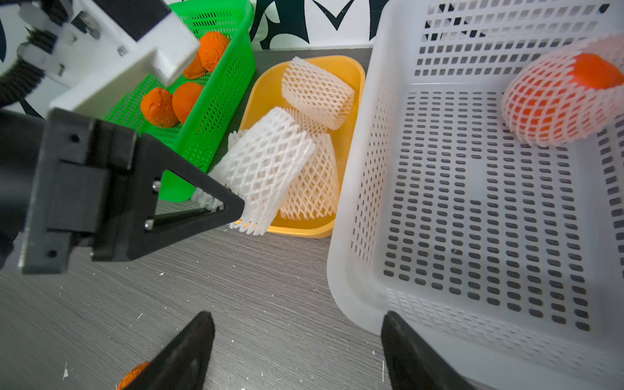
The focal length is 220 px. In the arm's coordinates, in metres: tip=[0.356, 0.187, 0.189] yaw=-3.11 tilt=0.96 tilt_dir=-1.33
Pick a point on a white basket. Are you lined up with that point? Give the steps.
White basket: at (479, 226)
Going straight down, the gripper lands at: (345, 318)
Gap right in the image ≈ 0.153 m
Gap up in the image ≈ 0.084 m
Image right, in the arm's axes = (cos(yaw), sin(yaw)) = (cos(-3.11), sin(-3.11)) = (-1.000, -0.032)
Image up, in the arm's axes = (-sin(yaw), cos(yaw)) = (0.032, -1.000)
Move = gap right · image right + gap up · image up = 0.153 · (-1.000, -0.032) + 0.084 · (0.032, -1.000) = (-0.150, -0.089) m
New position = tip + move = (0.356, 0.187) + (-0.150, -0.089) = (0.206, 0.098) m
Distance to move = √((-0.150)² + (-0.089)²) = 0.174 m
Lined up (within 0.02 m)? 0.174 ≥ 0.02, so no
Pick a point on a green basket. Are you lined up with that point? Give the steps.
Green basket: at (193, 138)
Going straight down, the gripper lands at: (345, 318)
Gap right in the image ≈ -0.189 m
Gap up in the image ≈ 0.213 m
Image right, in the arm's axes = (cos(yaw), sin(yaw)) = (cos(-3.11), sin(-3.11)) = (-1.000, -0.032)
Image up, in the arm's axes = (-sin(yaw), cos(yaw)) = (0.032, -1.000)
Move = gap right · image right + gap up · image up = -0.189 · (-1.000, -0.032) + 0.213 · (0.032, -1.000) = (0.196, -0.207) m
New position = tip + move = (0.356, 0.187) + (0.196, -0.207) = (0.552, -0.020) m
Distance to move = √(0.196² + (-0.207)²) = 0.285 m
Lined up (within 0.02 m)? 0.285 ≥ 0.02, so no
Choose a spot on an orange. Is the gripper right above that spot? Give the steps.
Orange: at (157, 103)
Going straight down, the gripper lands at: (345, 318)
Gap right in the image ≈ -0.300 m
Gap up in the image ≈ 0.319 m
Image right, in the arm's axes = (cos(yaw), sin(yaw)) = (cos(-3.11), sin(-3.11)) = (-1.000, -0.032)
Image up, in the arm's axes = (-sin(yaw), cos(yaw)) = (0.032, -1.000)
Move = gap right · image right + gap up · image up = -0.300 · (-1.000, -0.032) + 0.319 · (0.032, -1.000) = (0.310, -0.309) m
New position = tip + move = (0.356, 0.187) + (0.310, -0.309) = (0.666, -0.122) m
Distance to move = √(0.310² + (-0.309)²) = 0.438 m
Lined up (within 0.02 m)? 0.438 ≥ 0.02, so no
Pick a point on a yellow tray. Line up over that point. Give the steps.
Yellow tray: at (319, 229)
Going straight down, the gripper lands at: (345, 318)
Gap right in the image ≈ -0.013 m
Gap up in the image ≈ 0.074 m
Image right, in the arm's axes = (cos(yaw), sin(yaw)) = (cos(-3.11), sin(-3.11)) = (-1.000, -0.032)
Image up, in the arm's axes = (-sin(yaw), cos(yaw)) = (0.032, -1.000)
Move = gap right · image right + gap up · image up = -0.013 · (-1.000, -0.032) + 0.074 · (0.032, -1.000) = (0.015, -0.074) m
New position = tip + move = (0.356, 0.187) + (0.015, -0.074) = (0.371, 0.113) m
Distance to move = √(0.015² + (-0.074)²) = 0.076 m
Lined up before the move (within 0.02 m)? 0.076 ≥ 0.02, so no
